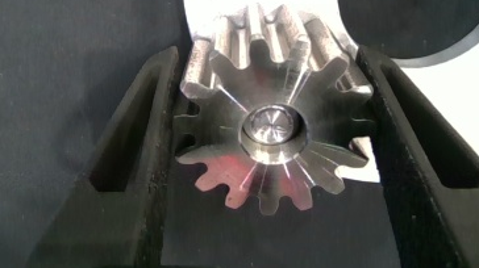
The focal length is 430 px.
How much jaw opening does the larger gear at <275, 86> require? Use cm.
4.2
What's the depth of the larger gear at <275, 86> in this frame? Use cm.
9.9
